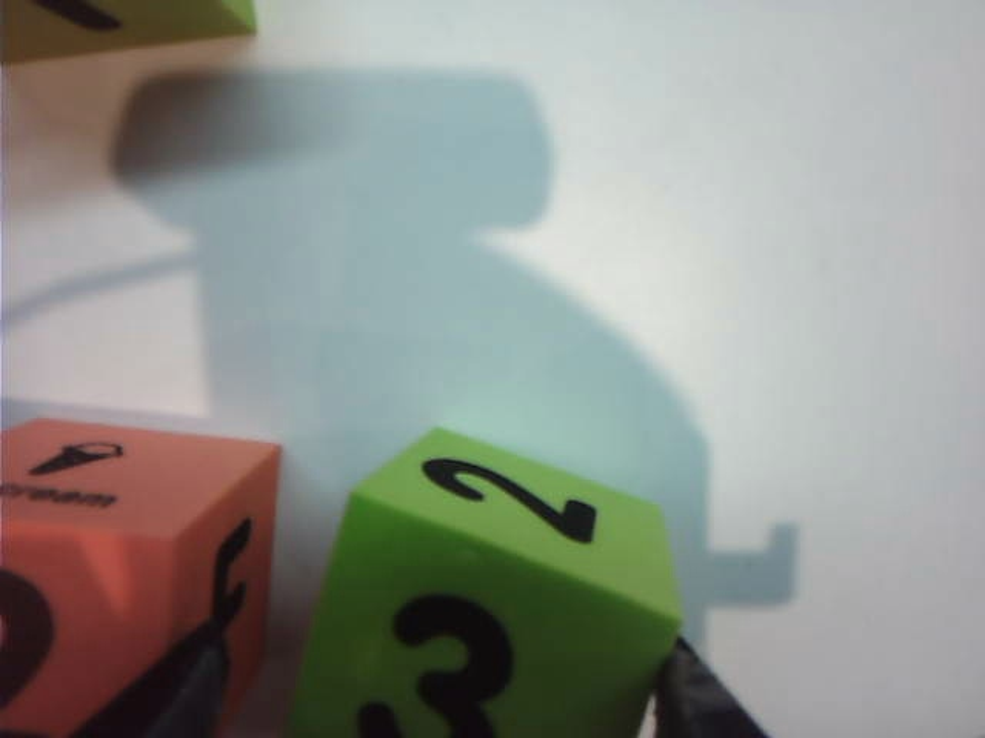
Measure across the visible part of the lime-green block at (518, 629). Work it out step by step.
Physical span ~ 4.7 cm
Endpoints: (328, 572), (657, 671)
Span in pixels = sqrt((657 - 328)**2 + (671 - 572)**2) = 344 px
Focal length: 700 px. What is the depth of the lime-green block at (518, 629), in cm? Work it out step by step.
Distance = focal length * physical span / span in pixels = 700 * 4.7 / 344 = 9.6 cm
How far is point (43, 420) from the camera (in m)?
0.14
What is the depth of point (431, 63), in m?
0.14
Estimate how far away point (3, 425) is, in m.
0.15
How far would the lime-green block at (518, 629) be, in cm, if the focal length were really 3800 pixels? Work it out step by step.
Distance = focal length * physical span / span in pixels = 3800 * 4.7 / 344 = 51.9 cm
